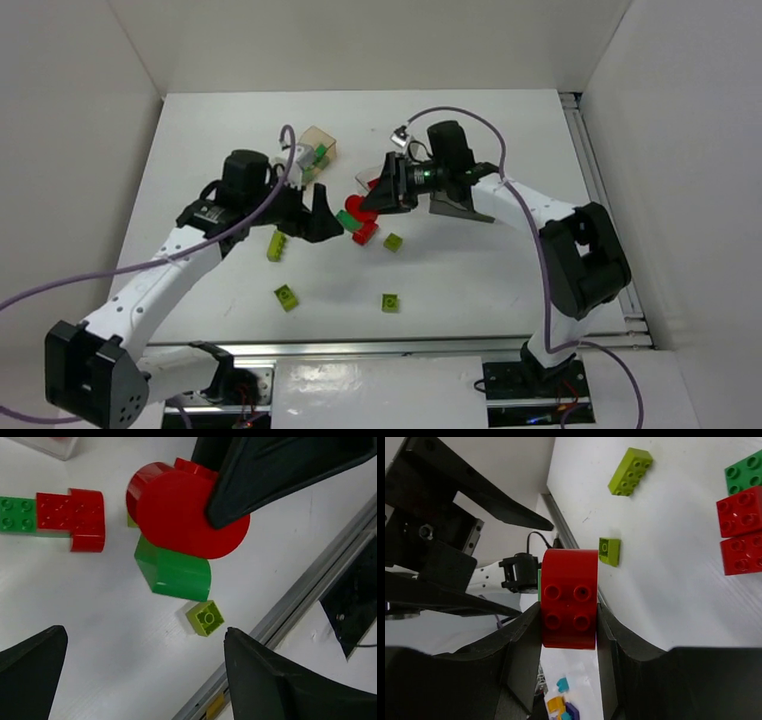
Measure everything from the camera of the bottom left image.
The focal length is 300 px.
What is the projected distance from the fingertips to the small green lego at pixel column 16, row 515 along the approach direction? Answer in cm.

14.8 cm.

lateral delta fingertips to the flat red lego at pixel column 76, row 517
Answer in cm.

6.6 cm left.

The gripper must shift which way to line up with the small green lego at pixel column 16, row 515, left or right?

Left.

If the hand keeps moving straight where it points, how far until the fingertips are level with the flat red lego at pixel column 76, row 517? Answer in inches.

6.1 in.

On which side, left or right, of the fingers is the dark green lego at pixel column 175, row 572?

Right.

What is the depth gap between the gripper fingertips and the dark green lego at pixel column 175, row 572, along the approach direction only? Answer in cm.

2.7 cm.

